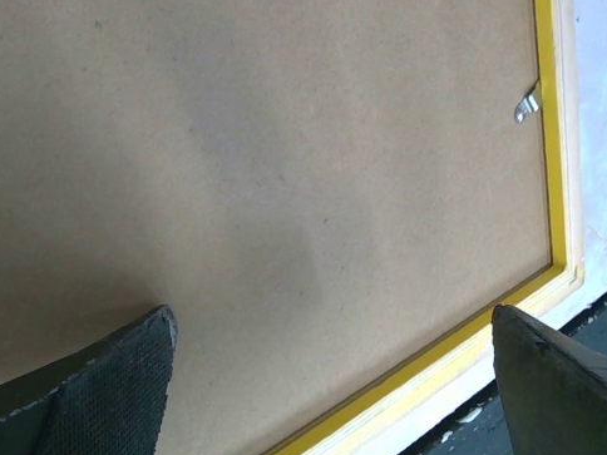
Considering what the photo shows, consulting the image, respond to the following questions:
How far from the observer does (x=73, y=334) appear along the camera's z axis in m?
0.148

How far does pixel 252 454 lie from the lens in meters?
0.189

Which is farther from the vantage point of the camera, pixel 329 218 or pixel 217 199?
pixel 329 218

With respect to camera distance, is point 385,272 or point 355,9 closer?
point 355,9

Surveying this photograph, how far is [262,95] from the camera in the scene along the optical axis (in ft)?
0.551

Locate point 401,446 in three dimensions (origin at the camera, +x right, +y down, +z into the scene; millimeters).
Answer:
(44, 97, 234)

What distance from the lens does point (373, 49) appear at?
0.618ft

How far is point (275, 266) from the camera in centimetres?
18.0

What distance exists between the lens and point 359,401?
0.698ft

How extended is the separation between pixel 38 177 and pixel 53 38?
0.034 metres

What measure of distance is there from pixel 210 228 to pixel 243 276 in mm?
20

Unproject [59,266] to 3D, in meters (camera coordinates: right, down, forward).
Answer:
(-0.063, 0.010, 0.143)

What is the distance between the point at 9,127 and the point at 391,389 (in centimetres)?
16.3

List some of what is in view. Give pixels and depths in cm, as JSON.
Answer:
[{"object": "brown backing board", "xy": [169, 137], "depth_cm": 15.4}]

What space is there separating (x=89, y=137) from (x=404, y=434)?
176mm

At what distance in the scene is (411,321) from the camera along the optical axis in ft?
0.727

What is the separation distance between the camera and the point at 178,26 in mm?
151

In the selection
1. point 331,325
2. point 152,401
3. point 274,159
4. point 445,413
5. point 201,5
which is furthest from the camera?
point 445,413
